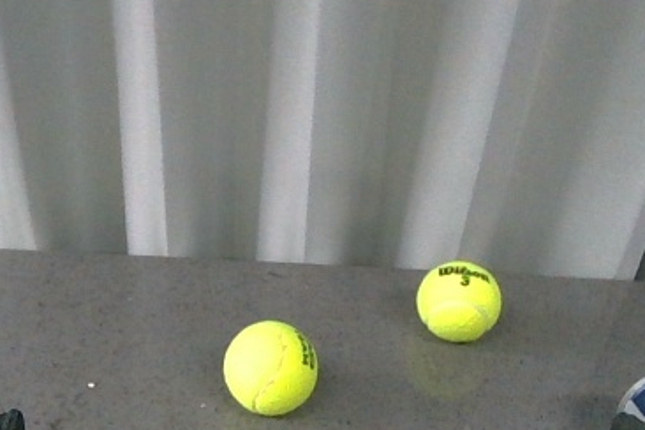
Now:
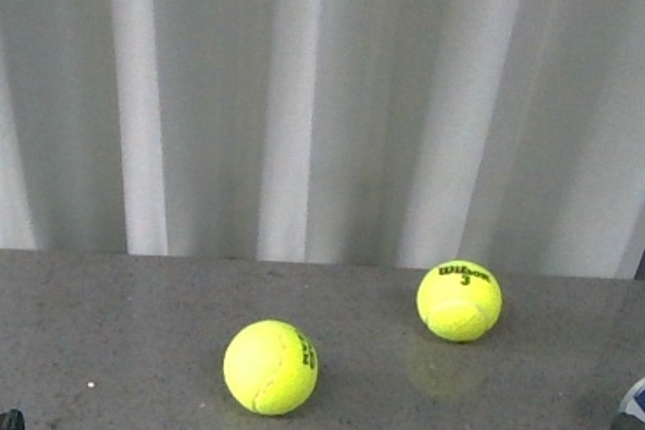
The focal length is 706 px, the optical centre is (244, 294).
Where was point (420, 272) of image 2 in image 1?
[420, 273]
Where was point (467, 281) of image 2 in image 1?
[467, 281]
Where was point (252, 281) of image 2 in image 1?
[252, 281]
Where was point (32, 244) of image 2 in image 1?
[32, 244]
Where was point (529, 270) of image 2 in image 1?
[528, 271]
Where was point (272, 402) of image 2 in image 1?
[272, 403]
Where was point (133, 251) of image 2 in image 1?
[133, 251]
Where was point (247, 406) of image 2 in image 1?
[247, 406]
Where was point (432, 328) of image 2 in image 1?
[432, 329]
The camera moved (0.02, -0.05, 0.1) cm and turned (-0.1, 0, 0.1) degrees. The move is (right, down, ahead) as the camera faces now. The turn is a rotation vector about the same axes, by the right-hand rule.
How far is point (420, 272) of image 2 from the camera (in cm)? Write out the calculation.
Same point in image 1: (420, 273)
Lens distortion: small
With the camera's turn undone = (420, 273) rotated by (0.1, 0, -0.1) degrees = (420, 271)
Disparity in y = 271 - 272 = -1 px, too small to triangulate
Estimated depth ≈ 71.1 cm
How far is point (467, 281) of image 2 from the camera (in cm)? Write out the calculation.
Same point in image 1: (467, 281)
Lens distortion: small
With the camera's turn undone = (467, 281) rotated by (0.1, 0, -0.1) degrees = (467, 279)
Disparity in y = 279 - 281 = -2 px, too small to triangulate
Estimated depth ≈ 57.5 cm
